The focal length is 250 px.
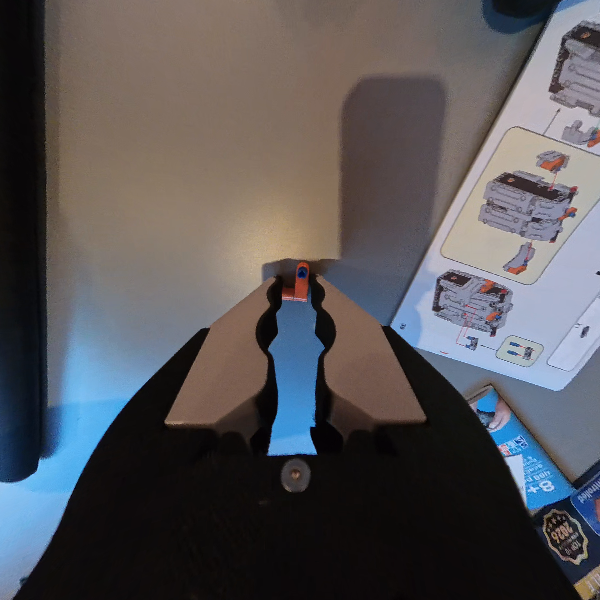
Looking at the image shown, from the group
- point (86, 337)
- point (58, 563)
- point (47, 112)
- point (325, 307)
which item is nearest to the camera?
point (58, 563)

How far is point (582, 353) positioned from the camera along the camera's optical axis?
15.9 centimetres

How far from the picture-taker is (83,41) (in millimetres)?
121

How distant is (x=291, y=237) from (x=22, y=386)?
21.6cm

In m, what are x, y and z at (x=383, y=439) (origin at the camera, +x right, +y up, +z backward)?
(0.021, -0.034, -0.062)

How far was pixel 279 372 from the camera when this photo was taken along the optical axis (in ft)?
0.590

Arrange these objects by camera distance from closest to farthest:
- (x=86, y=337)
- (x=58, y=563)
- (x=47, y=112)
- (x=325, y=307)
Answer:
(x=58, y=563) < (x=325, y=307) < (x=47, y=112) < (x=86, y=337)

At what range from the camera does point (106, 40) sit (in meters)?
0.120

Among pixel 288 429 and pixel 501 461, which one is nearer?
pixel 501 461

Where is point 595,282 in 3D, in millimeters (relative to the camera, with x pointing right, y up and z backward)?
(168, 10, -143)

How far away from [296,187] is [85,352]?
189 millimetres

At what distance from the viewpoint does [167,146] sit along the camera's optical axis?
0.441 ft

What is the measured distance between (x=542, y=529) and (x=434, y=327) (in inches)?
8.07

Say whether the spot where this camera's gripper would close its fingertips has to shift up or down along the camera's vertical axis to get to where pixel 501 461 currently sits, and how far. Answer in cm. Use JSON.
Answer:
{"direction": "down", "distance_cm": 4.9}

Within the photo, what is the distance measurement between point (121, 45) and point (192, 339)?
0.147 meters

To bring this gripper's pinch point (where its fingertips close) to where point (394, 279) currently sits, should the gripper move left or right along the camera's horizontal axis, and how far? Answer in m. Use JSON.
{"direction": "right", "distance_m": 0.059}

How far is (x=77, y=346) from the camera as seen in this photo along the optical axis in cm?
18.1

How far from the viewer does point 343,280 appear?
15.4 centimetres

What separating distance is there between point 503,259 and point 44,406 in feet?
1.128

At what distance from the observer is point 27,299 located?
159mm

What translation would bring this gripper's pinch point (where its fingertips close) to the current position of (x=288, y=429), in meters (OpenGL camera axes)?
(-0.007, -0.114, -0.044)

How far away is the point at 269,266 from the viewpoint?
0.504 feet

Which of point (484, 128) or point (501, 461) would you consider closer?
point (501, 461)

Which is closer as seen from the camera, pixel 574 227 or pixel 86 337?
pixel 574 227

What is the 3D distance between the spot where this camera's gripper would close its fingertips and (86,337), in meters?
0.157

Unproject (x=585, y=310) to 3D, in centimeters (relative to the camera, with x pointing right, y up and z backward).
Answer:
(16.9, -0.6, -14.9)

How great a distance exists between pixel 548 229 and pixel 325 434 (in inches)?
7.49
